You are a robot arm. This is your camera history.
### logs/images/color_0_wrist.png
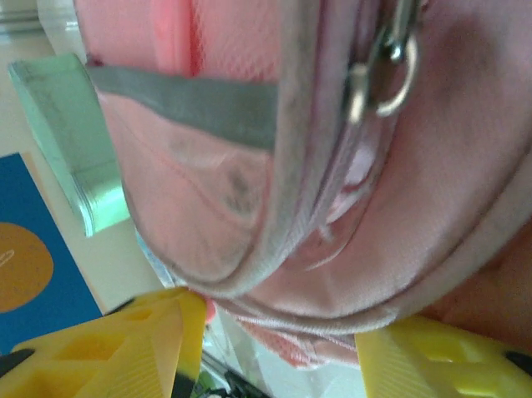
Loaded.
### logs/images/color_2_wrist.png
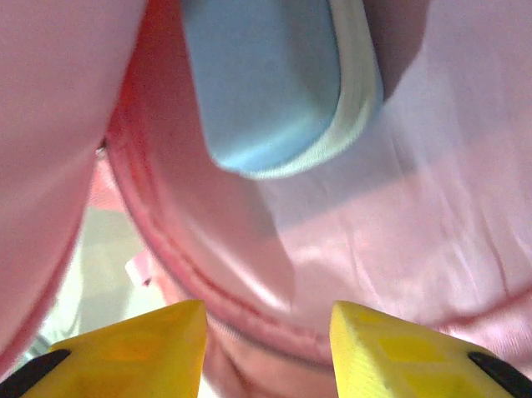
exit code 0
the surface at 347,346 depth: 7.6 cm.
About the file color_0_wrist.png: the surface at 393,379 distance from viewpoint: 6.8 cm.
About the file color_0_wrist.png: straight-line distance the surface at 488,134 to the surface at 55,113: 54.6 cm.
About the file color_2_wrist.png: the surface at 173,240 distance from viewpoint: 20.7 cm.
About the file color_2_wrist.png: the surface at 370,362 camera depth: 6.2 cm.
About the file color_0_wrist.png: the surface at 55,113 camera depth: 46.5 cm.
